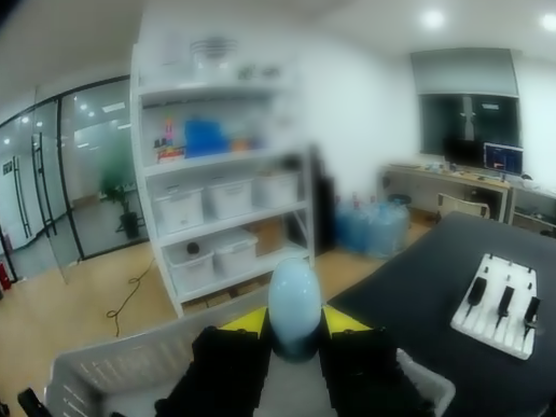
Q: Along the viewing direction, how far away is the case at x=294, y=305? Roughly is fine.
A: about 92 mm
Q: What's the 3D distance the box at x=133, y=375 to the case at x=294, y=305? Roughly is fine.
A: about 257 mm
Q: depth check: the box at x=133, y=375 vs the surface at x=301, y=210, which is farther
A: the surface at x=301, y=210
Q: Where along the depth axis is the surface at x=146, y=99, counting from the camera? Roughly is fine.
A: about 1129 mm
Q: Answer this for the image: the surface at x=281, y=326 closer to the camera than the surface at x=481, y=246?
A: yes
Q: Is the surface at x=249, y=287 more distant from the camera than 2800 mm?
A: no
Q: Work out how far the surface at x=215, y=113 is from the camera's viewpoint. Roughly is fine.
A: about 1655 mm
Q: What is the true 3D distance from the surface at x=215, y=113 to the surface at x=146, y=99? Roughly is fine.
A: about 617 mm
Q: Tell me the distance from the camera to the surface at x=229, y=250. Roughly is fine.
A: about 1454 mm
